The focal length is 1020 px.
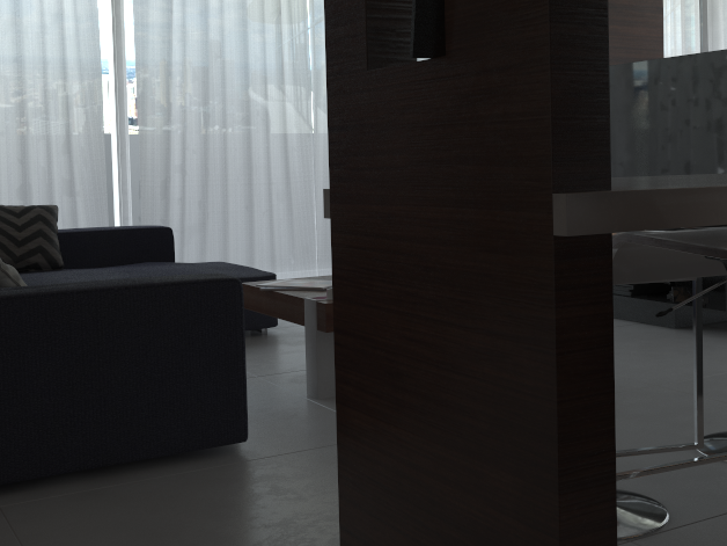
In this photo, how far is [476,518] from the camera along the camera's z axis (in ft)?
5.45

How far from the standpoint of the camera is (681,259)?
1.88 metres

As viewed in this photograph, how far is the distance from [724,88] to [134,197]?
11.6 ft

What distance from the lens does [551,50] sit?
140cm

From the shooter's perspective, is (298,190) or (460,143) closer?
(460,143)

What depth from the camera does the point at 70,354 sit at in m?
2.72

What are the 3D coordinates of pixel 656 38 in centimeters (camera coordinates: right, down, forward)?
(167, -133, 566)

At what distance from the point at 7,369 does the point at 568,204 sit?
1.75m

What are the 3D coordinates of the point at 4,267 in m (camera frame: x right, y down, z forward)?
(-1.02, -0.02, 3.00)

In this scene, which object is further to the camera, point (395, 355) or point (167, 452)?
point (167, 452)

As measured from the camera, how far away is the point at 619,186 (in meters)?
1.67

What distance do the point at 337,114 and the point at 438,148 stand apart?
38cm

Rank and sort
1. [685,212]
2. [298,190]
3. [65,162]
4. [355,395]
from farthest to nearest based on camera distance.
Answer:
[298,190], [65,162], [355,395], [685,212]

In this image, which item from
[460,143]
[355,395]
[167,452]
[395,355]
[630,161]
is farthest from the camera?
[630,161]

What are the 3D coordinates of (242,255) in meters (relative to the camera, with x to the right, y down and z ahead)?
(-0.75, -0.11, 6.43)

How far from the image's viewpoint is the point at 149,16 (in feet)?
19.8

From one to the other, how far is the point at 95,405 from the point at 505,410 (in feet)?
4.96

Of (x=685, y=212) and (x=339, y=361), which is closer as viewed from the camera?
(x=685, y=212)

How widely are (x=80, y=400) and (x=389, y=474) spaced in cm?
114

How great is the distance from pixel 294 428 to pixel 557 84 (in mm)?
2017

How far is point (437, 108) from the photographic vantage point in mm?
1671

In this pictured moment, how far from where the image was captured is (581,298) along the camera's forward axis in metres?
1.45

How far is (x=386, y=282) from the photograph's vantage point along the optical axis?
1.87m
